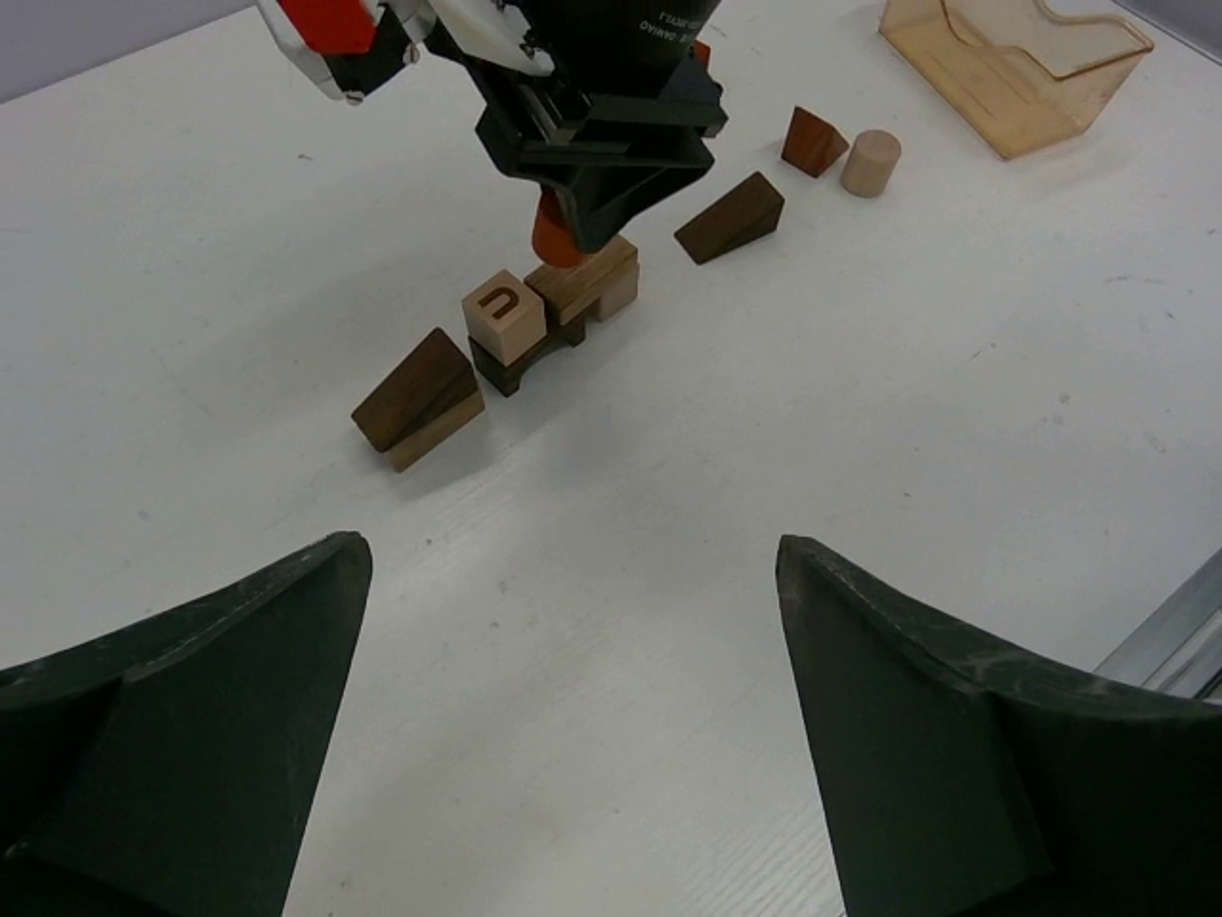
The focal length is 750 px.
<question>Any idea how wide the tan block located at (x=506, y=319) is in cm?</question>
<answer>4.1 centimetres</answer>
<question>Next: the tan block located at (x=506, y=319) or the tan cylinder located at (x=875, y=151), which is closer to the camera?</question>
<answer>the tan block</answer>
